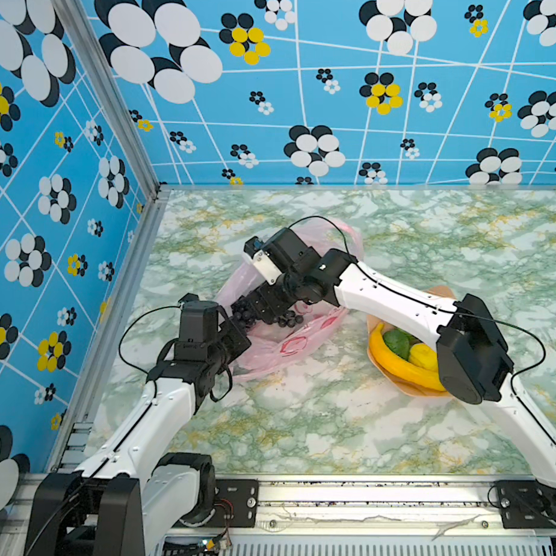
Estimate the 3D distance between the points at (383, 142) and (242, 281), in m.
0.538
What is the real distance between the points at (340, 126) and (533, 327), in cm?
65.3
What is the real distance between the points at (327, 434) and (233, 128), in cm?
74.9
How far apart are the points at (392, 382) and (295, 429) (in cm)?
20.3
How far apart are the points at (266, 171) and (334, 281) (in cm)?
64.8
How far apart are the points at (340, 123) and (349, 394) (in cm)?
64.0
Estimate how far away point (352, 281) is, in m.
0.663
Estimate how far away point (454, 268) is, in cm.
106.1
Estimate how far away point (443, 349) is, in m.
0.559
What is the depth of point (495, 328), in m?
0.607
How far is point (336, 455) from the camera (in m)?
0.804
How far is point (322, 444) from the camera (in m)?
0.817
